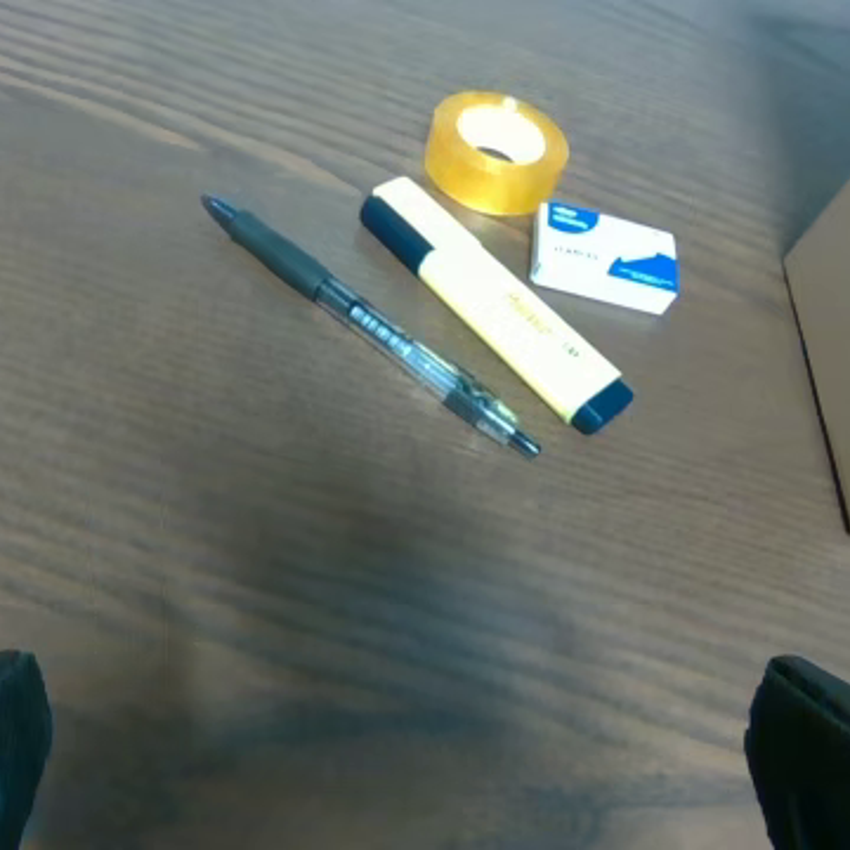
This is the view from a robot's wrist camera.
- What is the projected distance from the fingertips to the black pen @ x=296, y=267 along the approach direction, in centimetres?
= 18.1
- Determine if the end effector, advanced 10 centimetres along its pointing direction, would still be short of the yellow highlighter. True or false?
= True
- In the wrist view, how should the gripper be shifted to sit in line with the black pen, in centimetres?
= left 3.2, then up 0.7
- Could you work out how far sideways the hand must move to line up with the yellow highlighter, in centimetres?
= right 4.1
